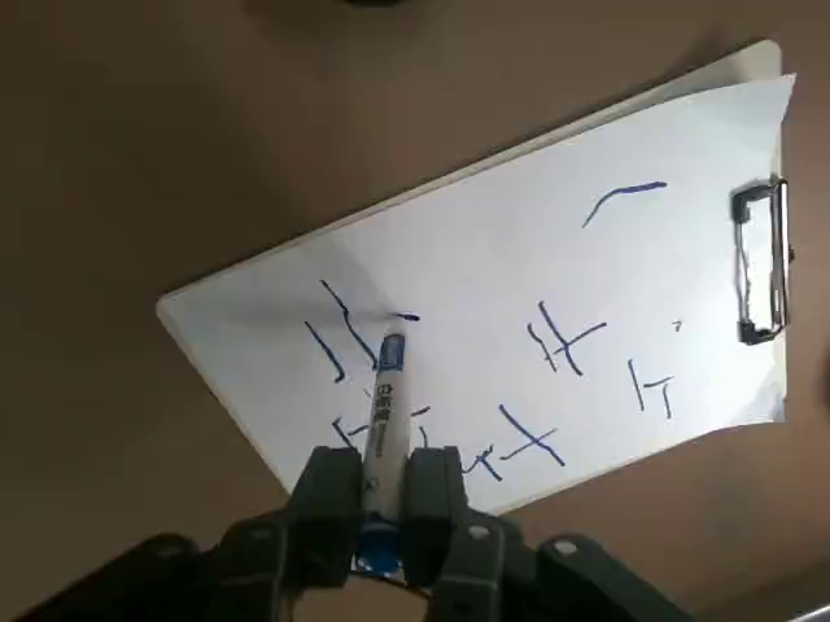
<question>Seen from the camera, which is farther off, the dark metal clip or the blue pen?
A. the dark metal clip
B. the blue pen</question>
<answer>A</answer>
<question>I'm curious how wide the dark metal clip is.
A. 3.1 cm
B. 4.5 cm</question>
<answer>A</answer>
